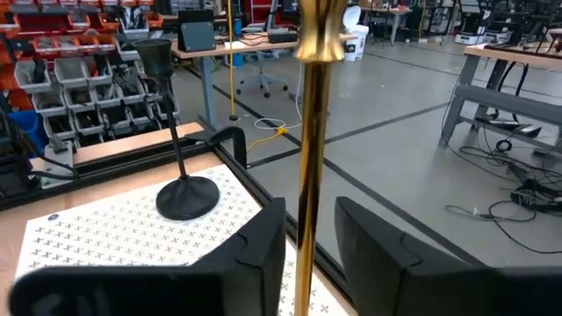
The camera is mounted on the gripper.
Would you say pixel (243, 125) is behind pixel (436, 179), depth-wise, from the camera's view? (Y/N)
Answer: Y.
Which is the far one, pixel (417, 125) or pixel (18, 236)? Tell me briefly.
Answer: pixel (417, 125)
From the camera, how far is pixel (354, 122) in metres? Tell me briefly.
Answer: Roughly 2.96 m.
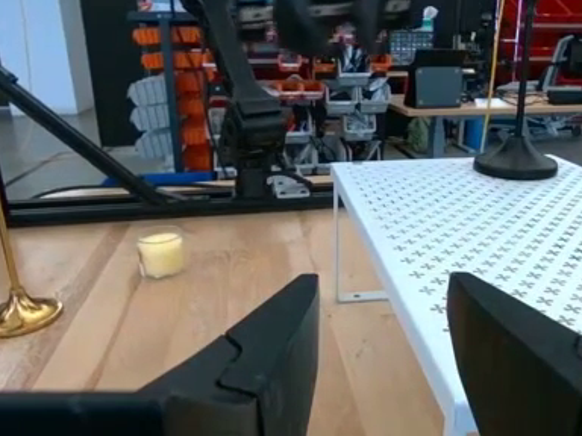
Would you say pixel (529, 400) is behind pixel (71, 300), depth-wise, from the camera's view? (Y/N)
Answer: N.
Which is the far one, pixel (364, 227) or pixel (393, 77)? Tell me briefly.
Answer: pixel (393, 77)
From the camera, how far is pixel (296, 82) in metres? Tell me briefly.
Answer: Roughly 2.44 m.
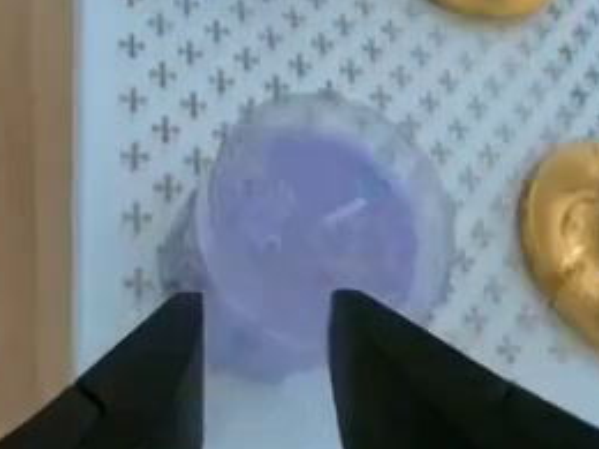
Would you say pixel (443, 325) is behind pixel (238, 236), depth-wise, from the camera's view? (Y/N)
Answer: Y.
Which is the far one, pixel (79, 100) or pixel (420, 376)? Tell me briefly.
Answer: pixel (79, 100)
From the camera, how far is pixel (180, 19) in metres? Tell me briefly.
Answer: Roughly 0.20 m.
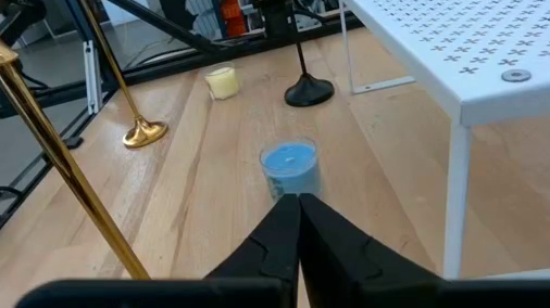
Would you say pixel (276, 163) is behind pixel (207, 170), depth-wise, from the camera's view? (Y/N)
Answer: N.
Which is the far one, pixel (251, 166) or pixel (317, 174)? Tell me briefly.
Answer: pixel (251, 166)
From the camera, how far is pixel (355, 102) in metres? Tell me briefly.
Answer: Roughly 0.45 m.
